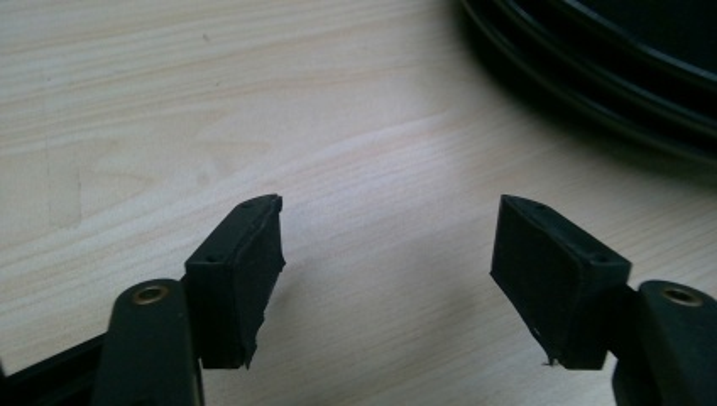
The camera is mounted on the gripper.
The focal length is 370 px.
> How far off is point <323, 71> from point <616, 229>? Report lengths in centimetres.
12.8 centimetres
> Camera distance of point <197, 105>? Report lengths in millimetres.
144 millimetres
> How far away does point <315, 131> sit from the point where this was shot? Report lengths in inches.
5.6 inches
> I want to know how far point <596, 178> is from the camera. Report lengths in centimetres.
13.8 centimetres
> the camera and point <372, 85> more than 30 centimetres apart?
no
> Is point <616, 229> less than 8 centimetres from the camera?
no
